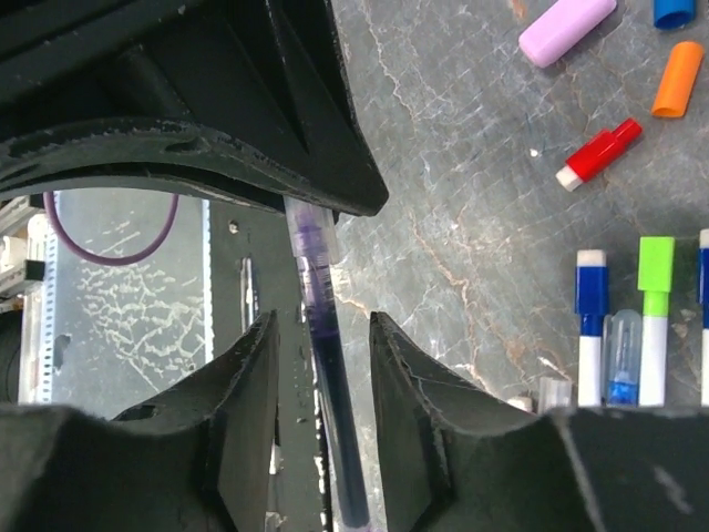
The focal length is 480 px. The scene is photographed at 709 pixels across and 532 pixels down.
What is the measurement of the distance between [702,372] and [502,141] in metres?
0.15

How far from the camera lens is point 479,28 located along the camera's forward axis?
29.1 centimetres

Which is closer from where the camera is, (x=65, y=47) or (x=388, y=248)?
(x=65, y=47)

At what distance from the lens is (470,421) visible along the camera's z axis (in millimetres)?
68

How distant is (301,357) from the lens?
0.35 meters

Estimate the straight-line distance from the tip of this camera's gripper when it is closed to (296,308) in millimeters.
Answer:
210

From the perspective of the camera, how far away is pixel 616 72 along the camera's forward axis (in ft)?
0.80

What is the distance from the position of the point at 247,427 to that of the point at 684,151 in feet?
0.76

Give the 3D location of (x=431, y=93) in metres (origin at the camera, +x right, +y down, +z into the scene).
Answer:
(0.048, -0.109, 0.306)

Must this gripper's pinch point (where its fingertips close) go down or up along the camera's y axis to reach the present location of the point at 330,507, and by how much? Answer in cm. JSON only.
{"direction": "down", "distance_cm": 14.4}

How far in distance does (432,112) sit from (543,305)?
137mm

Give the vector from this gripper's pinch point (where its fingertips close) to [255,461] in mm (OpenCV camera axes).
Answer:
(-11, 23, -53)

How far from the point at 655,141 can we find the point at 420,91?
0.455 ft

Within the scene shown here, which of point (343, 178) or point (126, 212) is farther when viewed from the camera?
point (126, 212)

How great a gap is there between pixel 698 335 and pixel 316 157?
0.19 meters

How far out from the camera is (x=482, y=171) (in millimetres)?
280

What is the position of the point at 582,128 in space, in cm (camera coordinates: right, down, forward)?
(11.6, -7.1, 25.0)

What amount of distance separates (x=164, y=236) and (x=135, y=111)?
378 mm

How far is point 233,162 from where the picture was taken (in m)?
0.11

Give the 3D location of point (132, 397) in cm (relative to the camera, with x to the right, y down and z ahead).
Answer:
(-22.8, 13.5, 47.8)

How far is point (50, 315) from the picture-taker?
62.5 centimetres

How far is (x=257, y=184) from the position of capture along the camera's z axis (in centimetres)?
12.6

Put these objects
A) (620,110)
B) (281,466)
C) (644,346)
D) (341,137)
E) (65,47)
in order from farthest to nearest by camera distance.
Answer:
(281,466) → (620,110) → (644,346) → (341,137) → (65,47)

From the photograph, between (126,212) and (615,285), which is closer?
(615,285)

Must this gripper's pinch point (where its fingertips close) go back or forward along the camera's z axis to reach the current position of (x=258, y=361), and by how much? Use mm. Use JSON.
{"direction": "back", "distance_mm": 48}

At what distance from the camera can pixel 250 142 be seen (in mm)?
115

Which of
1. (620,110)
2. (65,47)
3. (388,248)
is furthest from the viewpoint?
(388,248)
